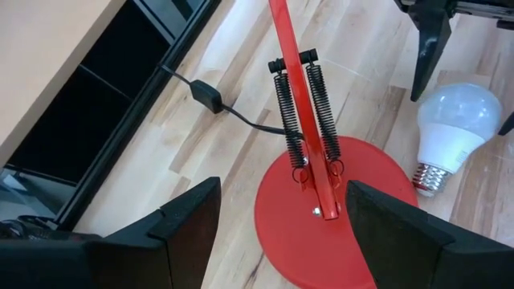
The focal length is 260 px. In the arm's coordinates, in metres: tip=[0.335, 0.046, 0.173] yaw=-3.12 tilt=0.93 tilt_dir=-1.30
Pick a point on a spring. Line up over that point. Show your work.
Spring: at (286, 104)
Where the gripper would land: (321, 246)
Gap right in the image ≈ -0.003 m
Gap up in the image ≈ 0.074 m
Image right, in the arm's axes = (cos(yaw), sin(yaw)) = (cos(-3.12), sin(-3.12)) = (-1.000, -0.022)
Image up, in the arm's axes = (-sin(yaw), cos(yaw)) = (0.022, -1.000)
Move = gap right * image right + gap up * image up = -0.003 * (-1.000, -0.022) + 0.074 * (0.022, -1.000) = (0.005, -0.074) m
Goal = tip + move = (0.335, 0.046) + (0.005, -0.074) = (0.340, -0.028) m
Length of the move = sqrt(0.005^2 + (-0.074)^2) = 0.074 m
Lined up to begin with (within 0.02 m)? 0.074 >= 0.02, so no
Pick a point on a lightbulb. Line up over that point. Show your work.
Lightbulb: at (459, 113)
Where the gripper would land: (321, 246)
Gap right in the image ≈ 0.126 m
Gap up in the image ≈ 0.092 m
Image right, in the arm's axes = (cos(yaw), sin(yaw)) = (cos(-3.12), sin(-3.12)) = (-1.000, -0.022)
Image up, in the arm's axes = (-sin(yaw), cos(yaw)) = (0.022, -1.000)
Move = gap right * image right + gap up * image up = 0.126 * (-1.000, -0.022) + 0.092 * (0.022, -1.000) = (-0.124, -0.095) m
Goal = tip + move = (0.335, 0.046) + (-0.124, -0.095) = (0.211, -0.049) m
Length of the move = sqrt((-0.124)^2 + (-0.095)^2) = 0.156 m
Lined up to begin with (within 0.02 m)? 0.156 >= 0.02, so no
